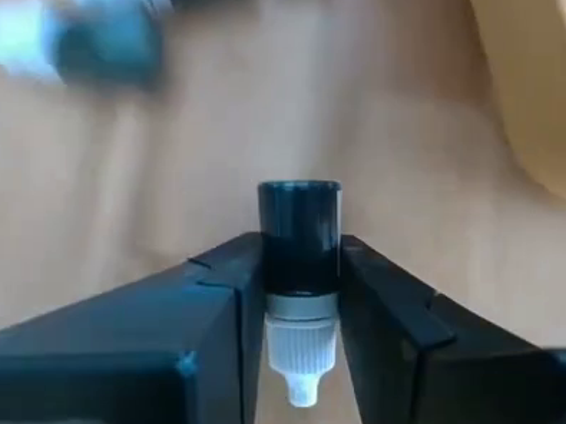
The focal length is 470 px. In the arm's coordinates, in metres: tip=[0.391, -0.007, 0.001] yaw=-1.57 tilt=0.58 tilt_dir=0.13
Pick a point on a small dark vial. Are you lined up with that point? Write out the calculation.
Small dark vial: at (300, 238)
Going straight down, the gripper lands at: (303, 252)
Gap right in the picture ≈ -0.001 m
Gap up in the picture ≈ 0.002 m
Picture right, in the arm's axes = (cos(yaw), sin(yaw)) = (cos(-1.57), sin(-1.57)) = (0.001, -1.000)
Picture up, in the arm's axes = (-sin(yaw), cos(yaw)) = (1.000, 0.001)
Move = gap right * picture right + gap up * picture up = -0.001 * (0.001, -1.000) + 0.002 * (1.000, 0.001) = (0.002, 0.001) m
Target = tip + move = (0.391, -0.007) + (0.002, 0.001) = (0.393, -0.006) m
Length of the move = sqrt(0.002^2 + 0.001^2) = 0.002 m
Lined up (within 0.02 m)? 0.002 < 0.02, so yes
